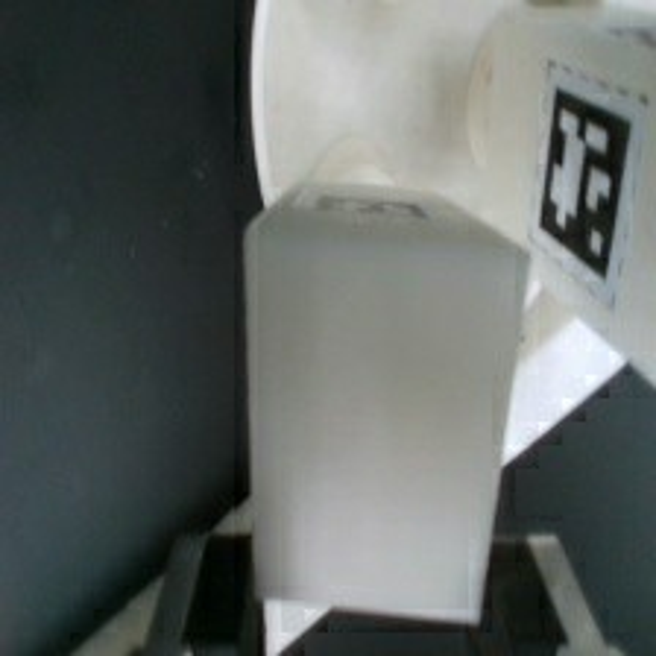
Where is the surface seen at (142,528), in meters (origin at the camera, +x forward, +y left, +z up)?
(0.187, 0.077, -0.047)

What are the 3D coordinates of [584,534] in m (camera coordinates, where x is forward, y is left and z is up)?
(0.219, -0.119, -0.056)

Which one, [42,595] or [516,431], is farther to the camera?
[42,595]

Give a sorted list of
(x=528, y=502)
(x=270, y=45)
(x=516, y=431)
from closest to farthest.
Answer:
(x=270, y=45) < (x=516, y=431) < (x=528, y=502)

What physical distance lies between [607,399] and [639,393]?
0.050 ft

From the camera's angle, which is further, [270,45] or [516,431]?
[516,431]

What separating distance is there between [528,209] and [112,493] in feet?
0.522

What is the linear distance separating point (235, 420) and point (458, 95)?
10.5 cm

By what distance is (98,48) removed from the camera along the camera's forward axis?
0.463ft

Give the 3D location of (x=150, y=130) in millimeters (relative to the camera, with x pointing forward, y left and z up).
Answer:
(149, 58, 35)

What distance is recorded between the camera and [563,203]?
11.4cm

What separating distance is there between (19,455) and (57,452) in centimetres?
1.4

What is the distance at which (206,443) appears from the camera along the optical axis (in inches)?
7.13

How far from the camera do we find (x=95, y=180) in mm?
151

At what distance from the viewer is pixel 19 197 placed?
149 mm

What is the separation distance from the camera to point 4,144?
145mm

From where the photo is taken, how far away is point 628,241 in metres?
0.099

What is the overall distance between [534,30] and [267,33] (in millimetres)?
72

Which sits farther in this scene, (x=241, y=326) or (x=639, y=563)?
(x=639, y=563)

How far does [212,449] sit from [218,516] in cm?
1.9

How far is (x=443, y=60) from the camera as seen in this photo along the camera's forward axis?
0.148 metres

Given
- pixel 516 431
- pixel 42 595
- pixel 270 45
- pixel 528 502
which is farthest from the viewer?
pixel 528 502

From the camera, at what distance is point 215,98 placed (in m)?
0.149
